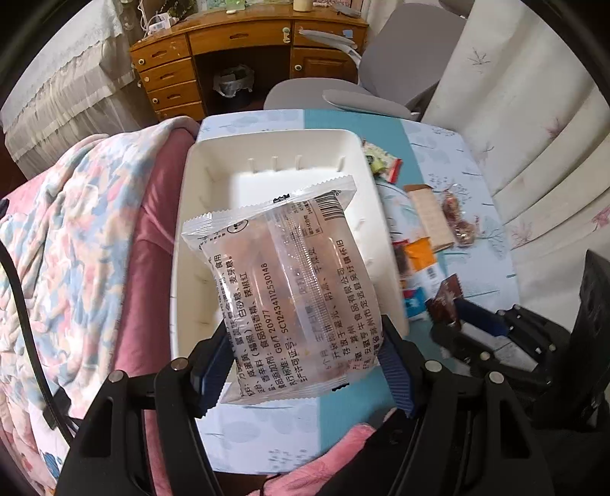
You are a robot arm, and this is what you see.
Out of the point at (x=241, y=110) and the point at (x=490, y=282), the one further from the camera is the point at (x=241, y=110).
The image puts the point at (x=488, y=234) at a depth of 15.1 in.
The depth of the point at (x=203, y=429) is 9.8 in.
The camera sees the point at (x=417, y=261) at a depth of 13.3 in.
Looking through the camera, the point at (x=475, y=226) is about 15.2 in away.
